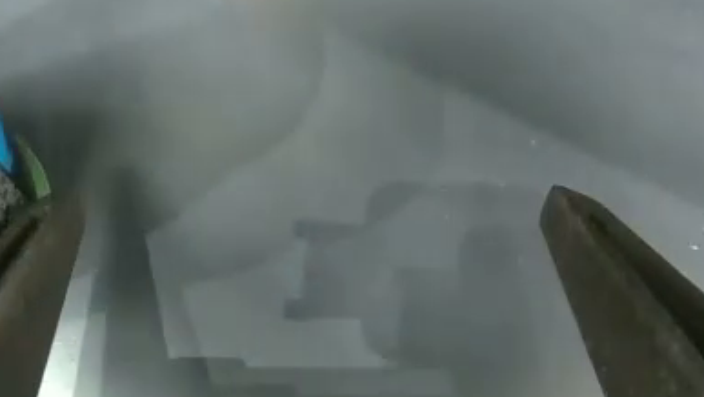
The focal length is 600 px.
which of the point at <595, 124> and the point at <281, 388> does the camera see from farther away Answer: the point at <595, 124>
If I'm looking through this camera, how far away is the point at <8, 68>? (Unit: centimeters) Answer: roughly 15.5 cm
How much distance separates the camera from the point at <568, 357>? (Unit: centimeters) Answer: roughly 15.7 cm
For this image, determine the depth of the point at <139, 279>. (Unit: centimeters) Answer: roughly 14.0 cm
